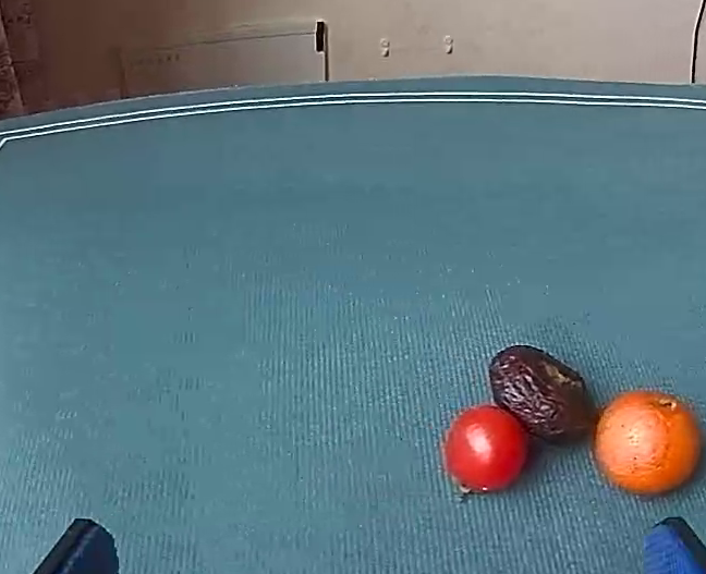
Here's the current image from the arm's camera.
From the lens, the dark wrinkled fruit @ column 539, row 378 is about 23 cm away.
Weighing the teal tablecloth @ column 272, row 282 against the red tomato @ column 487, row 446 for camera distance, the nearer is the red tomato.
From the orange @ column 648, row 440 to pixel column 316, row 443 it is 12 cm.
